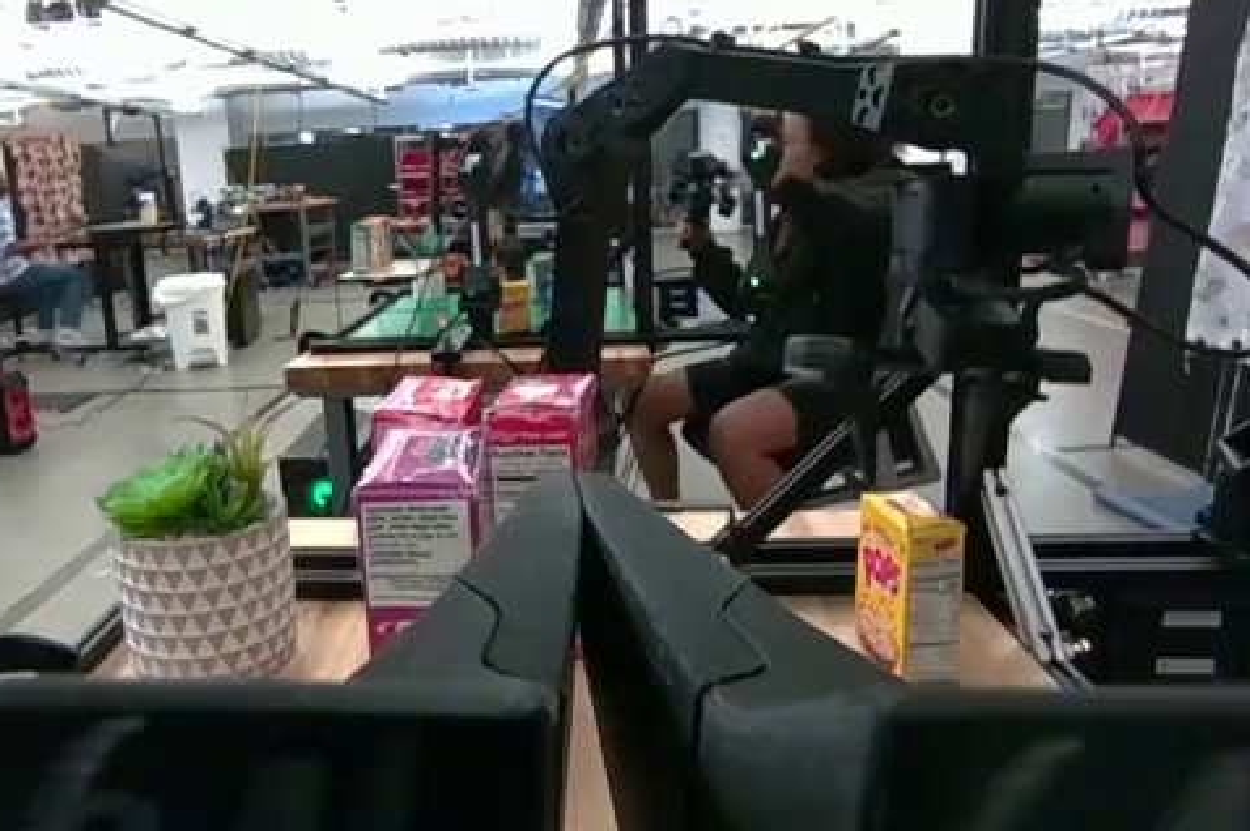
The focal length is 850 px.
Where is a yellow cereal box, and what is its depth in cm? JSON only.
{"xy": [908, 581], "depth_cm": 58.2}
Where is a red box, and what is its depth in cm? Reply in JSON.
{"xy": [542, 422], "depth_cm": 37.8}
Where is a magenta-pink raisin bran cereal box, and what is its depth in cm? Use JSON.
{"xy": [422, 492], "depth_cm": 29.1}
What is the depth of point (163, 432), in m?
4.526
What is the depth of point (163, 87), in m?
5.381
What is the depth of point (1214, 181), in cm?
307.0
